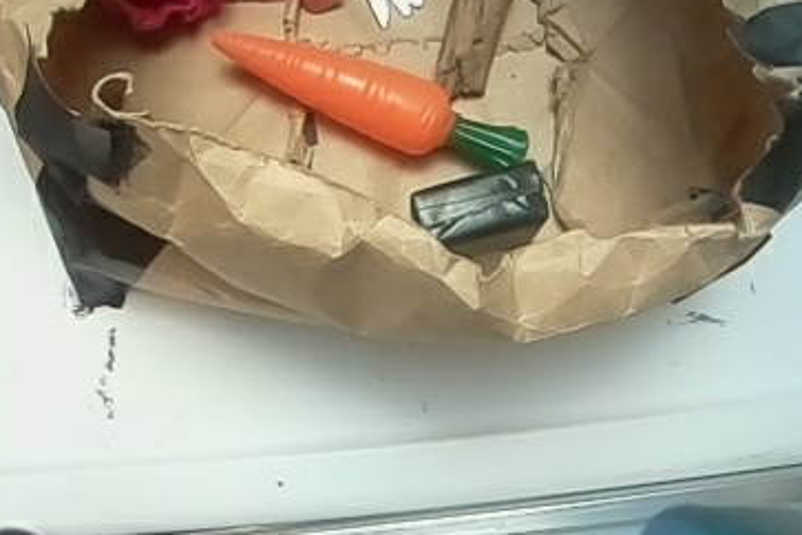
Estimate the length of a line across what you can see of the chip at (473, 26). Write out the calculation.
True span ≈ 2.3 cm
Opposite edges: (447, 18), (499, 35)
Span in pixels = sqrt((499 - 447)^2 + (35 - 18)^2) = 55 px
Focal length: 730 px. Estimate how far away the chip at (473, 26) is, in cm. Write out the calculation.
Distance = focal length * true span / span in pixels = 730 * 2.3 / 55 = 30.5 cm
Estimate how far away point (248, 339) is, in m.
0.29
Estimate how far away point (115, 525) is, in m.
0.29
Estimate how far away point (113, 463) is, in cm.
29.0
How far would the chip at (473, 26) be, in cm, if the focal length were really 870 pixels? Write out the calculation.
Distance = focal length * true span / span in pixels = 870 * 2.3 / 55 = 36.4 cm
